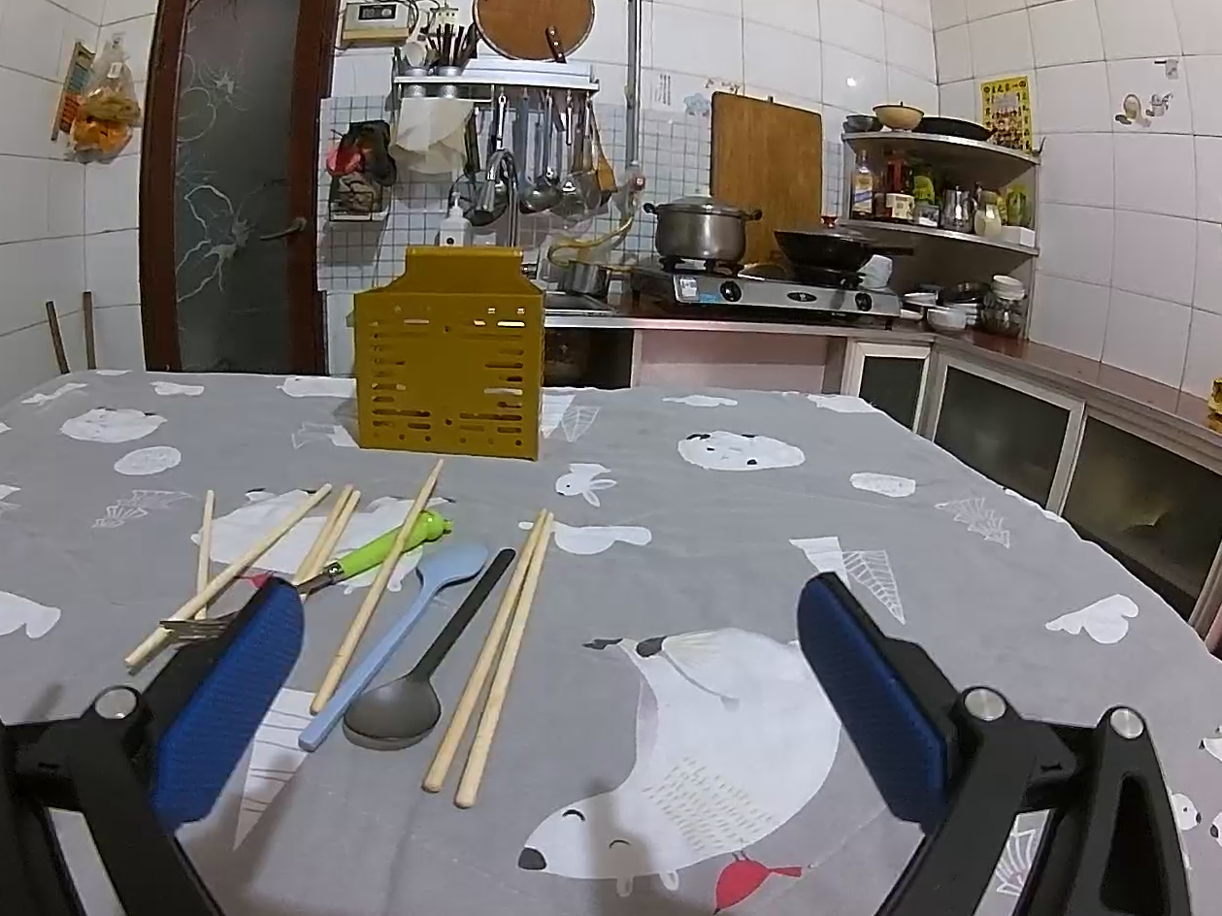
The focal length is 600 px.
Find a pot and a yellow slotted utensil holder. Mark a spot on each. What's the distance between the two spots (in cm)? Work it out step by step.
Pot: pixel (702, 232), depth ≈ 143.8 cm
Yellow slotted utensil holder: pixel (449, 377), depth ≈ 46.6 cm
Difference across the image ≈ 62.2 cm
Depth difference = 143.8 − 46.6 = 97.2 cm
Distance = √(difference across the image² + depth difference²) = √(62.2² + 97.2²) = 115.4 cm
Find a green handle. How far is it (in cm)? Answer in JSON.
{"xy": [372, 552], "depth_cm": 30.9}
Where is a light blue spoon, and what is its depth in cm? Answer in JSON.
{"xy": [452, 561], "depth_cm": 31.6}
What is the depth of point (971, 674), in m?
0.206
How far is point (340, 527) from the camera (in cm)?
34.0
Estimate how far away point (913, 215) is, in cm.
167.6
